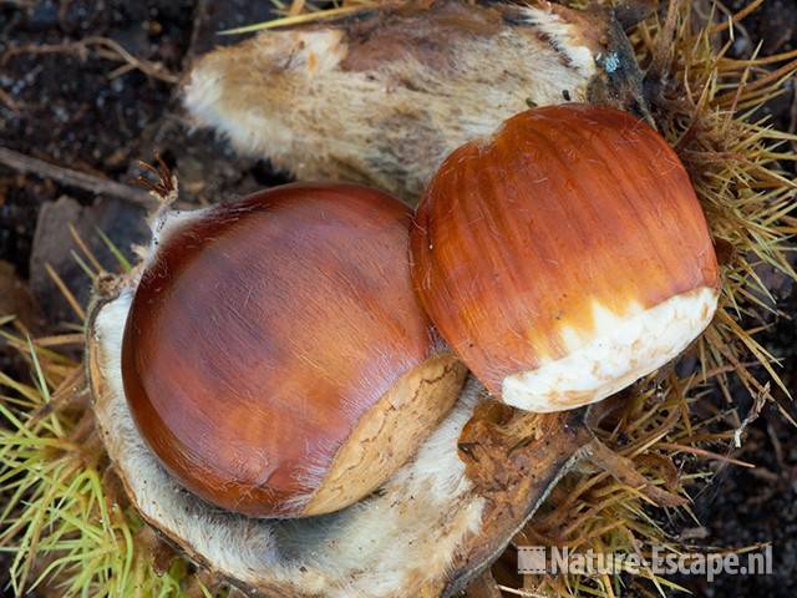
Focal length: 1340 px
Prompt: Could you estimate how far the chestnut at pixel 285,350 is from the camera in inches? Number only.
Response: 4

Prompt: how far is the point at 589,511 from the point at 437,3 in real life
Answer in inches. Number only.
Response: 2

Prompt: Can you tell how far the point at 514,322 is from the camera in inches? Number only.
Response: 4

Prompt: What's the z-distance of the point at 326,130 from the camera in inches? Number only.
Response: 5

Prompt: Compute the depth of the point at 589,511 in camera coordinates. Answer in inches. Number only.
Response: 5

Prompt: Please verify whether the lens is less than 3 in from the point at 437,3. True or false?
Response: False.

